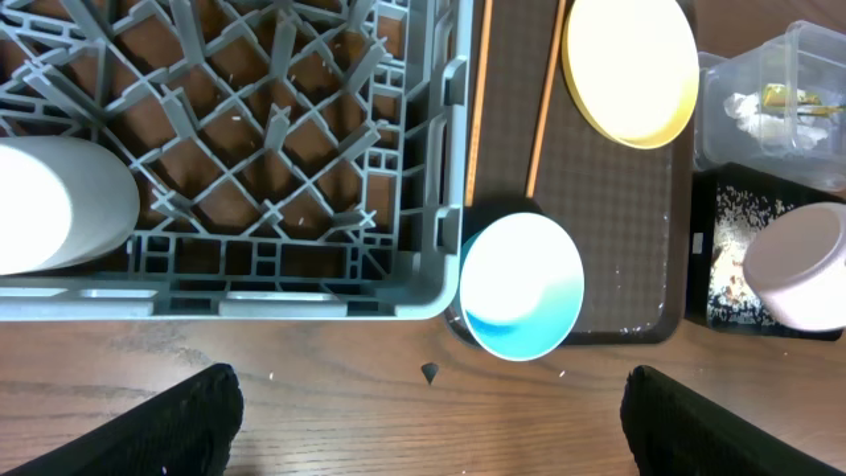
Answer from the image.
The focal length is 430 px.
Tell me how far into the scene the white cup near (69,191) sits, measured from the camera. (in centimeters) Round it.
about 19 cm
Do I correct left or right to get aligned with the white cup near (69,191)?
left
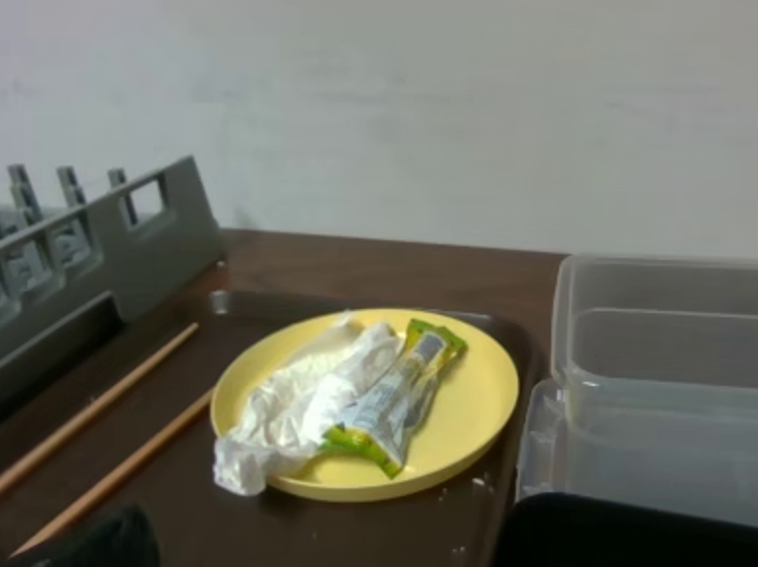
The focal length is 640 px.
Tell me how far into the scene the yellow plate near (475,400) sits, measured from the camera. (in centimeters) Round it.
about 39 cm
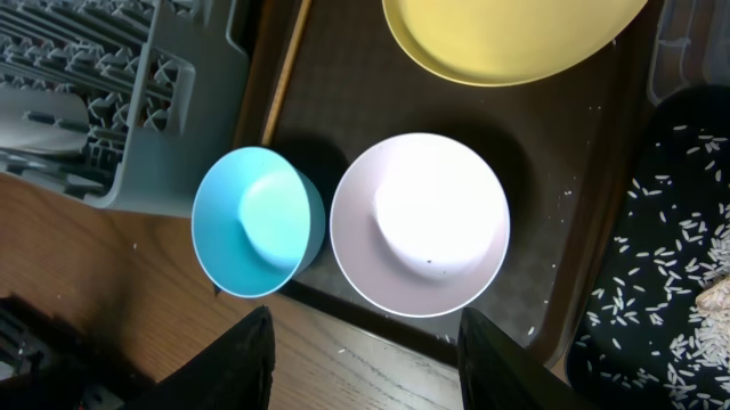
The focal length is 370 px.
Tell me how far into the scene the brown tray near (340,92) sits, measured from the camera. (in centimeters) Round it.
about 32 cm
